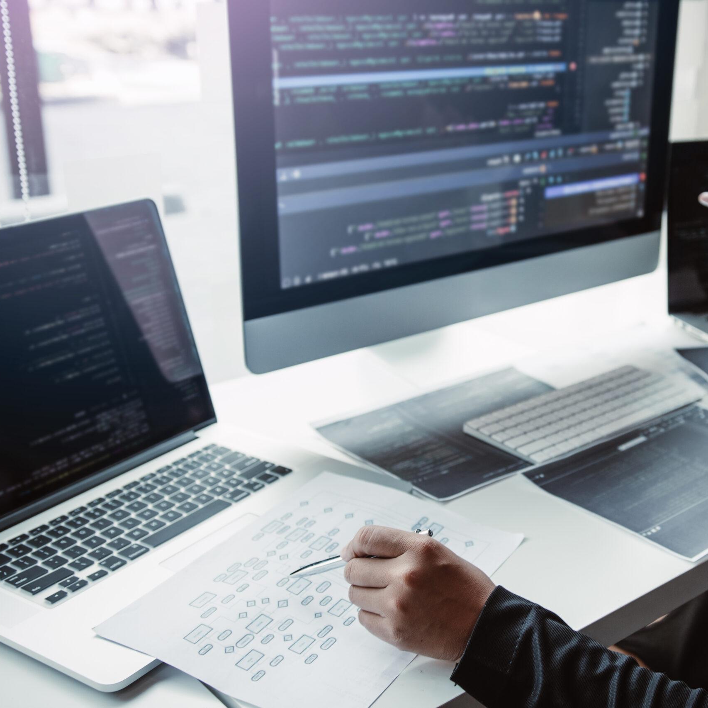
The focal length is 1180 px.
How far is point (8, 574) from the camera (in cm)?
92.0
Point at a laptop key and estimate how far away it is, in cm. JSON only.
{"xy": [186, 523], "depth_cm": 98.2}
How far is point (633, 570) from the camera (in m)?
0.954
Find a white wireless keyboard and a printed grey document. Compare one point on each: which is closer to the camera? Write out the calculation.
White wireless keyboard: at (581, 413), depth ≈ 118.6 cm
Printed grey document: at (677, 482), depth ≈ 107.3 cm
Depths: 107.3 < 118.6
Closer: printed grey document
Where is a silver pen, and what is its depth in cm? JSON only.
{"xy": [332, 563], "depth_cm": 93.0}
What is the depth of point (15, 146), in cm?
117.0
